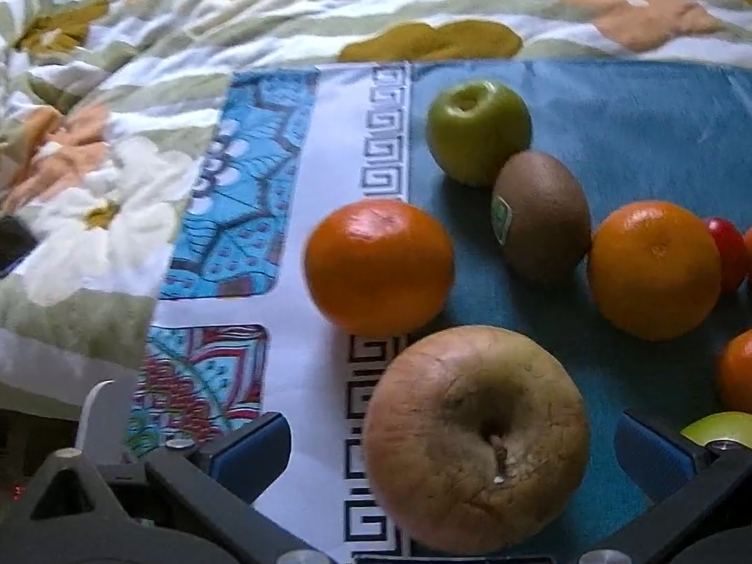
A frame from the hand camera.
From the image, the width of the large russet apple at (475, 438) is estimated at 0.070m.
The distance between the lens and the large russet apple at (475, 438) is 0.141m.
